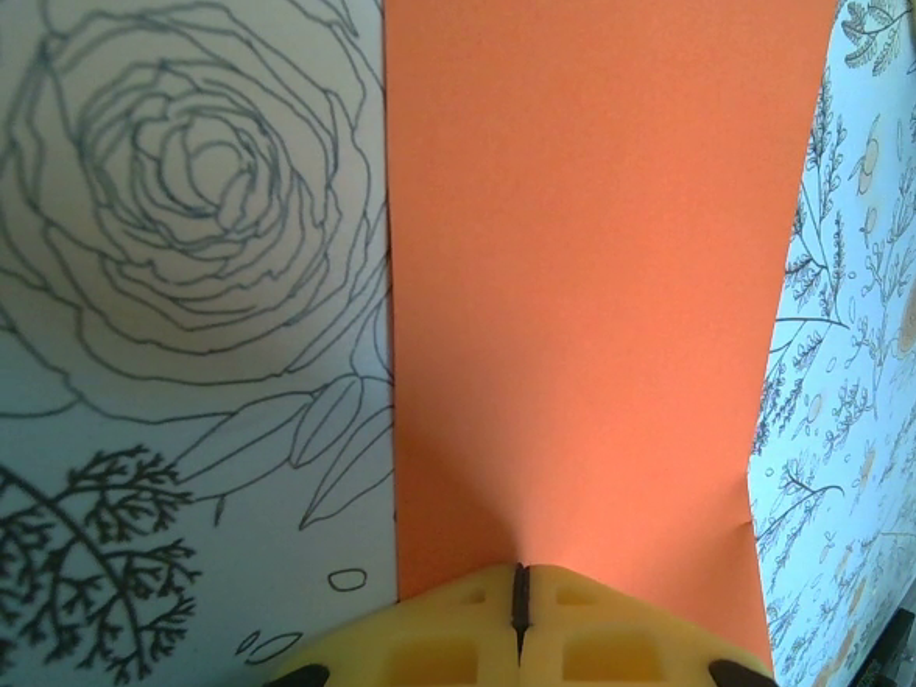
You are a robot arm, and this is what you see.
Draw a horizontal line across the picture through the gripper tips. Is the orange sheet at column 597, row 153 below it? Nope
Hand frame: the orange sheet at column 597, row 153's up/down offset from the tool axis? Up: 0.063 metres
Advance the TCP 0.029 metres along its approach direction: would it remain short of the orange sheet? Nope
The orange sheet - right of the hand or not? Yep
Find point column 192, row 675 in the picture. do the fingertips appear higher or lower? Higher
